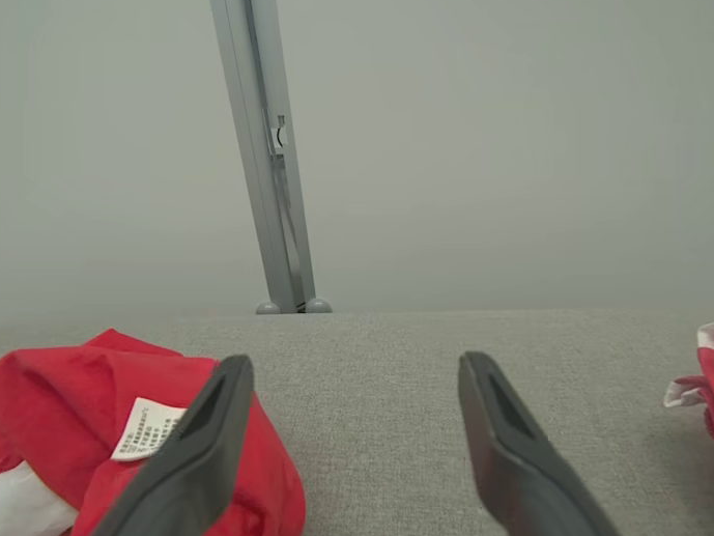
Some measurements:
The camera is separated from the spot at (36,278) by 819 millimetres.
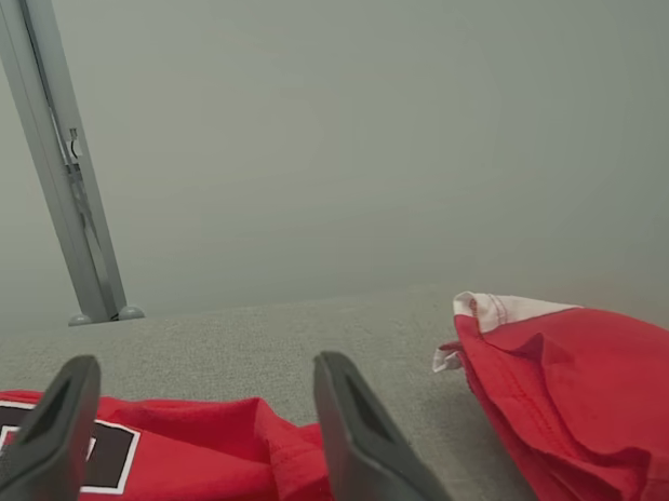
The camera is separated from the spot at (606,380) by 295 millimetres.
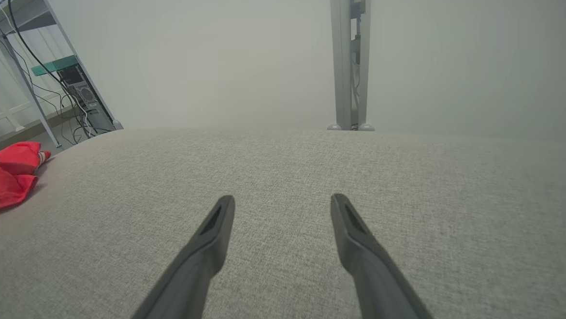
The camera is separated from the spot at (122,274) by 160 millimetres.
